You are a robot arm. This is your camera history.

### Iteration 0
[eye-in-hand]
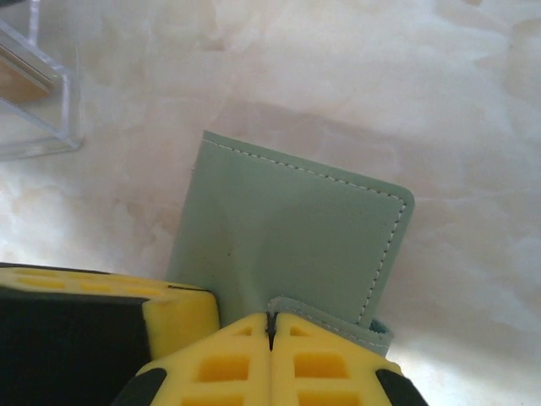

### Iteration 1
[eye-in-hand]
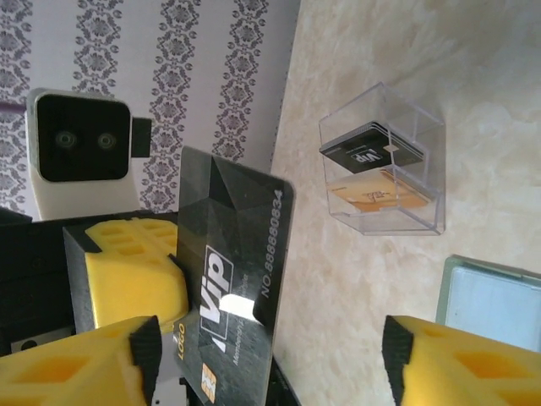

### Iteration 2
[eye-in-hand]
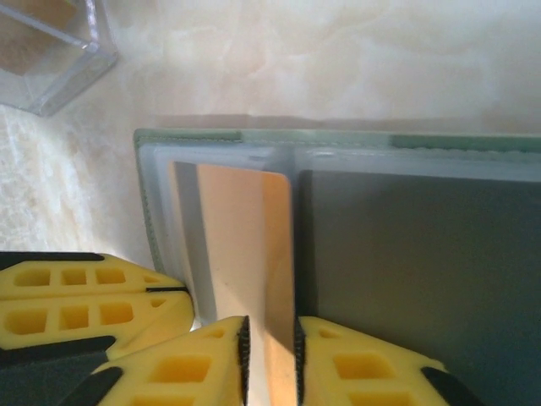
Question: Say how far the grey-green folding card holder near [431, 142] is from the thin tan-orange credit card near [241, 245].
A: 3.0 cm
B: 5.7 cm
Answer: B

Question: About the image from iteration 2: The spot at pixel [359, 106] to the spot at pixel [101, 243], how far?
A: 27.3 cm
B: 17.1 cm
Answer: B

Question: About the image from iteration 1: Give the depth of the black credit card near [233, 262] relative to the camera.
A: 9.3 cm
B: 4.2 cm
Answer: A

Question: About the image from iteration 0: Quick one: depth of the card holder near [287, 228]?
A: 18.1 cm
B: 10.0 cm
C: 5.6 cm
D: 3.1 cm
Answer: B

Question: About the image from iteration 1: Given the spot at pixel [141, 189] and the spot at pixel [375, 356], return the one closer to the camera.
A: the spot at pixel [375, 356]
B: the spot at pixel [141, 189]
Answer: A

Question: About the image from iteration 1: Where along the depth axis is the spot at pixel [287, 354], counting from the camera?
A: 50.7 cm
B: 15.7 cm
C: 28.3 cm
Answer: A

